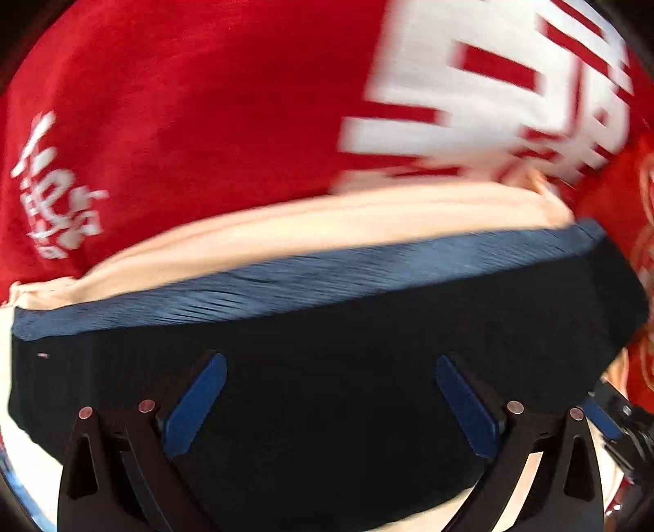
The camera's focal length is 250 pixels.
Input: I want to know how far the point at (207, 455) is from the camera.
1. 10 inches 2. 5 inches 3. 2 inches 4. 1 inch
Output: 2
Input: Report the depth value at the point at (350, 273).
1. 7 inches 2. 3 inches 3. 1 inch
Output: 1
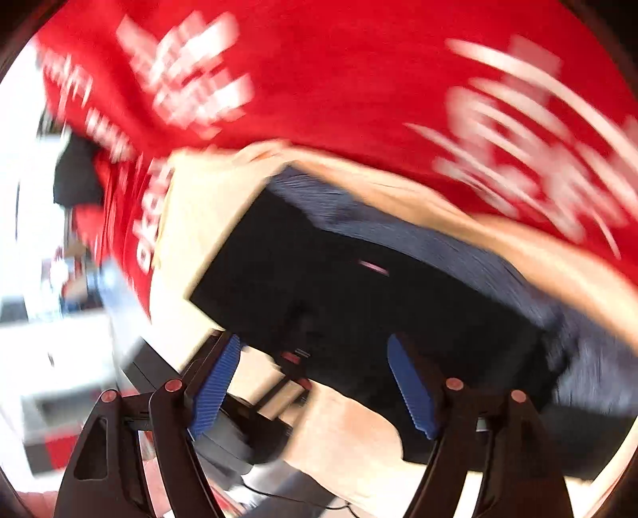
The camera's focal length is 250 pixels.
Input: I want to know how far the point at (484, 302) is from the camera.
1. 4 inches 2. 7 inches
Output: 2
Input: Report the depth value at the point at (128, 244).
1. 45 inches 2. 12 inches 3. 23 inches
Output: 3
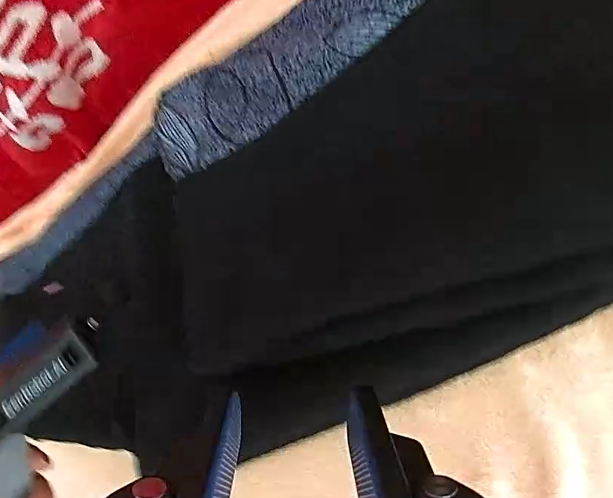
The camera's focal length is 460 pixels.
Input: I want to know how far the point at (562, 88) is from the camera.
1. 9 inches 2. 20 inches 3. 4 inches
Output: 3
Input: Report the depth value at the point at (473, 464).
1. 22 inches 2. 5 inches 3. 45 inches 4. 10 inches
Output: 2
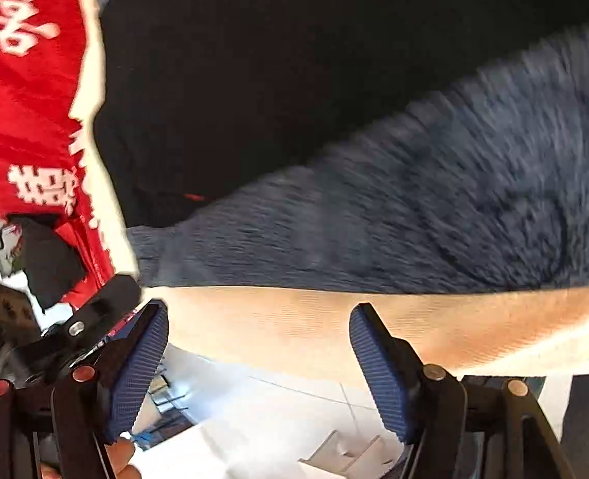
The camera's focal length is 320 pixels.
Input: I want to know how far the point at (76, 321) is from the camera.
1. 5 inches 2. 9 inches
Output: 1
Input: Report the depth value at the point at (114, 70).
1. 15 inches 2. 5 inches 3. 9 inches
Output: 3
